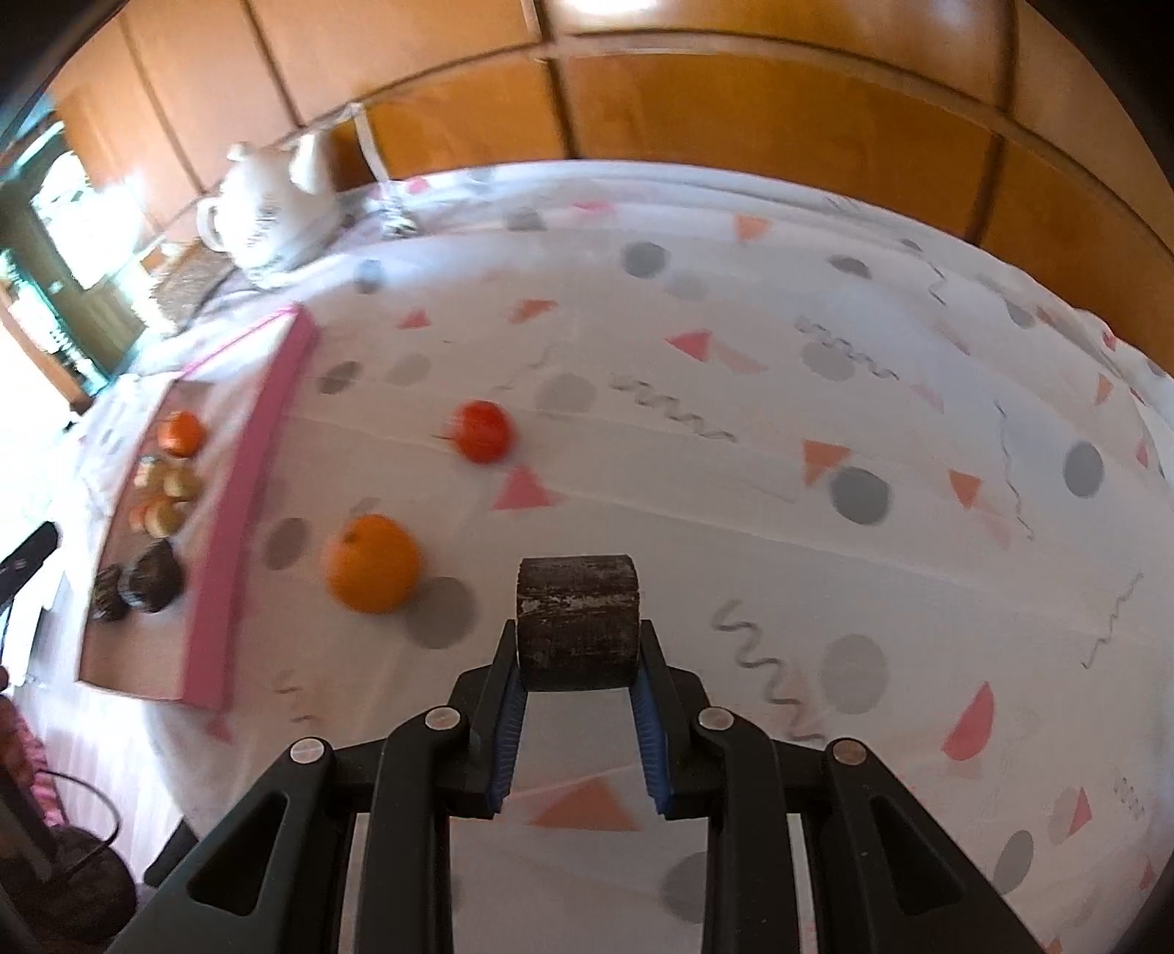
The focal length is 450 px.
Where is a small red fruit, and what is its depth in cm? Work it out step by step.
Position in the image: (483, 431)
Endpoints: (460, 454), (504, 411)
Size in pixels = √((504 − 460)² + (454 − 411)²) = 62 px
Physical size ≈ 2.8 cm
Depth = focal length × physical size / size in pixels = 450 × 2.8 / 62 = 20.3 cm
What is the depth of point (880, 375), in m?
0.20
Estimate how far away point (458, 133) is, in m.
0.34
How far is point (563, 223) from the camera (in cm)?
27.6
